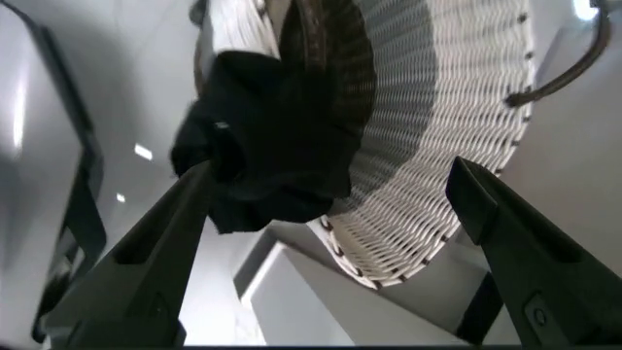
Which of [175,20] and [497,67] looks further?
[175,20]

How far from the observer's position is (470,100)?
0.412 metres

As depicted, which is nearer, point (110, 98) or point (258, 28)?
point (258, 28)

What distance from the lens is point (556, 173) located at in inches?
33.25

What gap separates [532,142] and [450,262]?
435mm

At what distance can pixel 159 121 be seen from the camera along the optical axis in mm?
632

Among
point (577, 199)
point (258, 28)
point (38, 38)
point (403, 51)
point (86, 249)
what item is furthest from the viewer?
point (577, 199)

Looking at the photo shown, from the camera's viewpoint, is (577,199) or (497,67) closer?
(497,67)

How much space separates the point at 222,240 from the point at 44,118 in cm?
43.1

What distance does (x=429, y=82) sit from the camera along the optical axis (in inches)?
18.83

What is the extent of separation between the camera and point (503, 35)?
1.149 ft

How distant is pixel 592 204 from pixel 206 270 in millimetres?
946

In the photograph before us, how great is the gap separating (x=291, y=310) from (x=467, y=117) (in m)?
0.389

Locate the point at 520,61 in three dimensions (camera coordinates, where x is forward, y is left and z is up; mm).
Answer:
(341, -235, 123)

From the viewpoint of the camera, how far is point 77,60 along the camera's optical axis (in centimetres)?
56.1

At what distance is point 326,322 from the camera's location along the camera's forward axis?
1.376 feet

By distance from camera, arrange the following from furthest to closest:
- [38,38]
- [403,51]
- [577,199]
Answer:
[577,199]
[403,51]
[38,38]

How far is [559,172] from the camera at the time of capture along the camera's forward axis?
0.842 m

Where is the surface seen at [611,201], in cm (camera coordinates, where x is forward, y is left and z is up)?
(73.3, -72.5, -6.8)

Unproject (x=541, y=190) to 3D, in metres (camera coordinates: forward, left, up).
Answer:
(0.858, -0.651, -0.046)

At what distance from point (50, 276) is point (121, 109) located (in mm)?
328

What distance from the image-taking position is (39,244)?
0.384 metres

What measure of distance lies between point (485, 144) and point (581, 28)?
0.947 m
